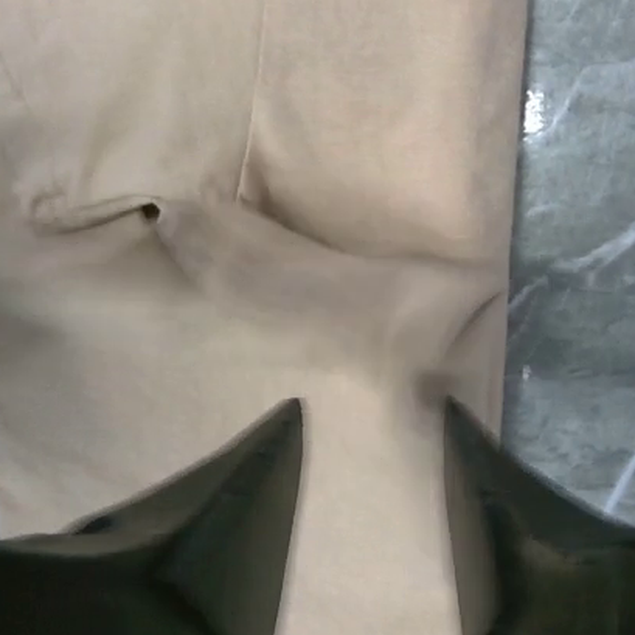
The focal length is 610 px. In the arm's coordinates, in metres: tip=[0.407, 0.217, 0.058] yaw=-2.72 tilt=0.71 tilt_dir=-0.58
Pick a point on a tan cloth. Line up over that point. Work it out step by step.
Tan cloth: pixel (337, 104)
Going straight down, the gripper lands at: (412, 381)
Error right in the picture ≈ -0.024 m
Error up in the picture ≈ 0.074 m
Picture right, in the arm's axes = (cos(yaw), sin(yaw)) = (cos(-2.72), sin(-2.72)) = (-0.912, -0.409)
Picture up, in the arm's axes = (-sin(yaw), cos(yaw)) = (0.409, -0.912)
Move = error right × picture right + error up × picture up = -0.024 × (-0.912, -0.409) + 0.074 × (0.409, -0.912) = (0.052, -0.058) m
Goal = tip + move = (0.407, 0.217) + (0.052, -0.058) = (0.459, 0.159) m
Distance to move = √(0.052² + (-0.058)²) = 0.078 m
Lined up before the move (within 0.02 m)? 0.078 ≥ 0.02, so no
